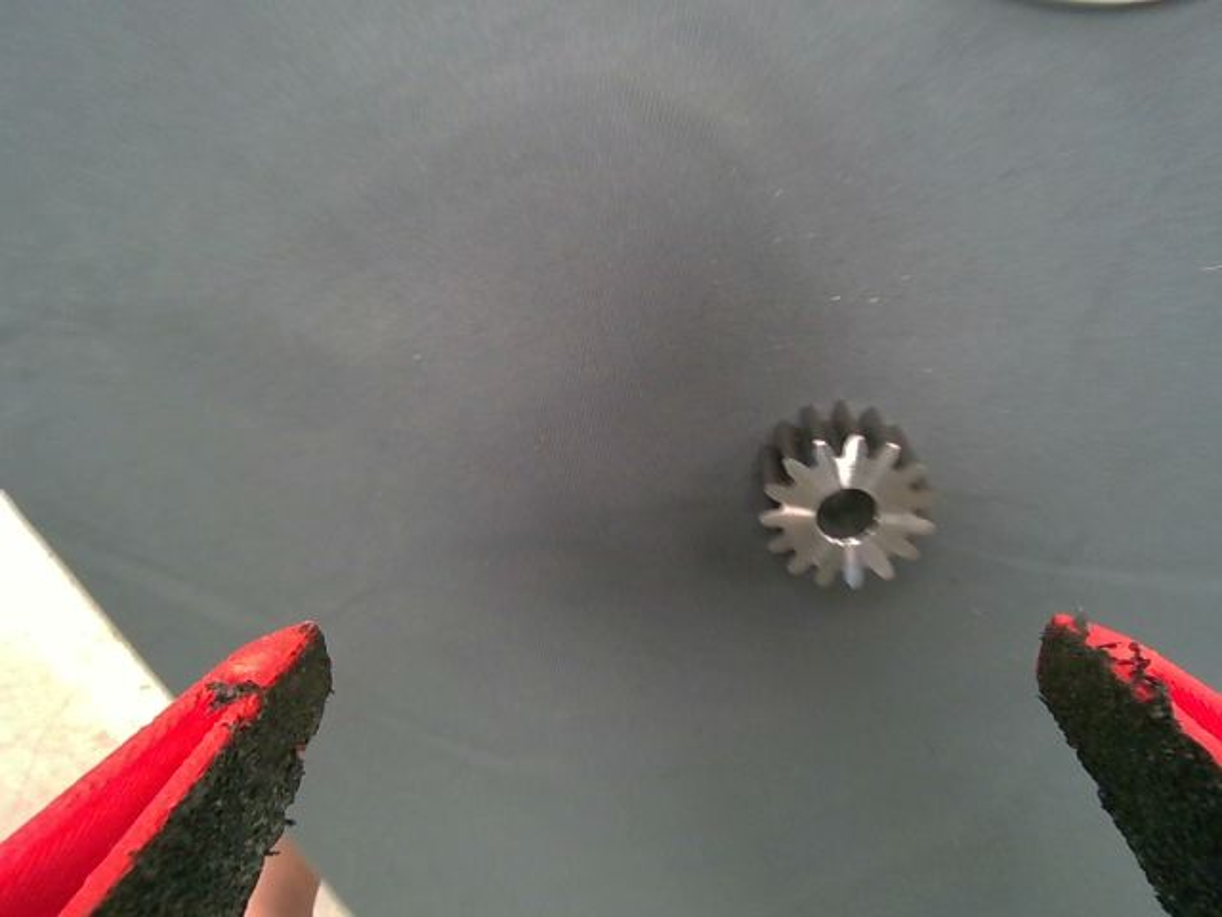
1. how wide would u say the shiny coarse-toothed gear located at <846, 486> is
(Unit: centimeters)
Just about 4.1 cm.
